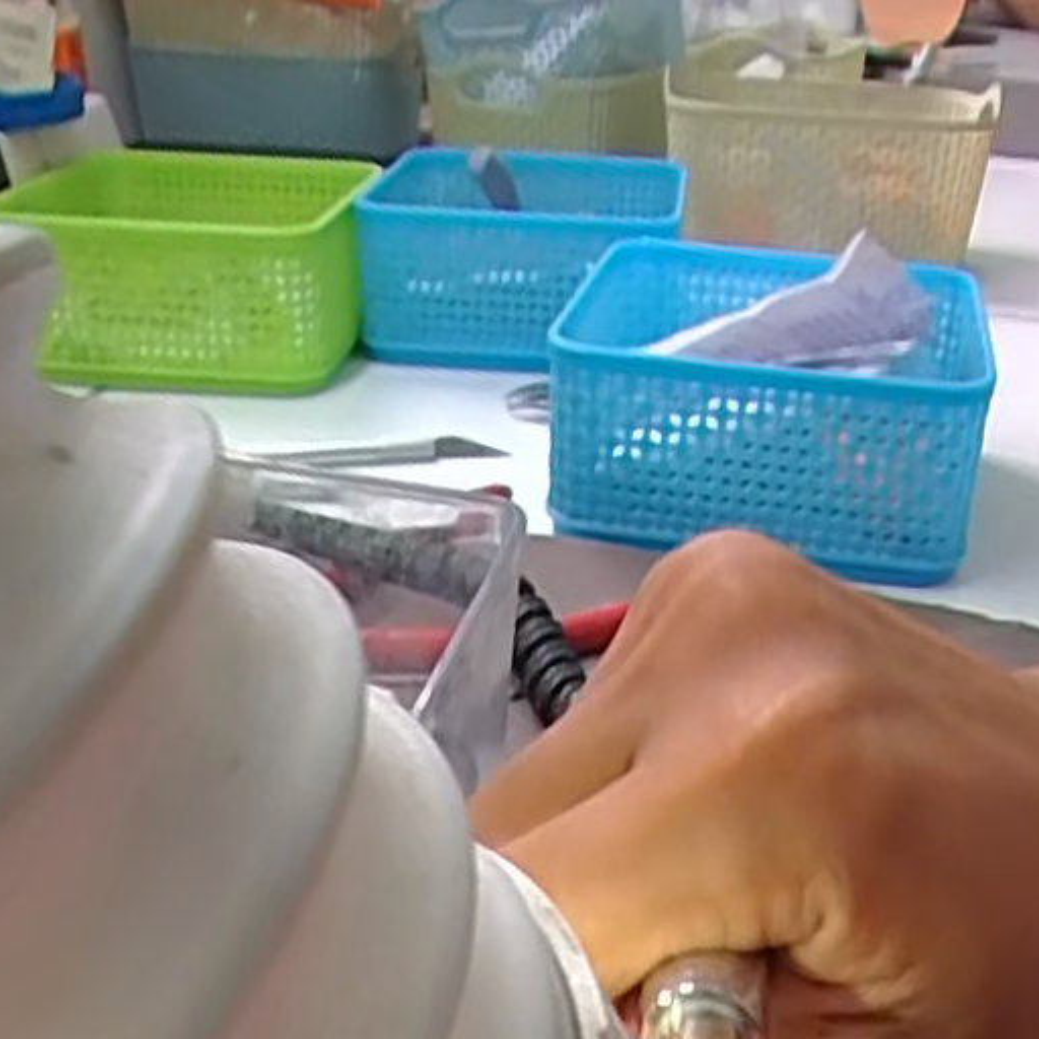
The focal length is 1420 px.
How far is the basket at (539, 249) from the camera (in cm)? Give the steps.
Edges: (356, 232), (682, 232)
Actual span ~ 14.0 cm
Apparent span = 682 - 356 = 326 px
Distance = focal length * actual span / apparent span = 1420 * 14.0 / 326 = 61.0 cm
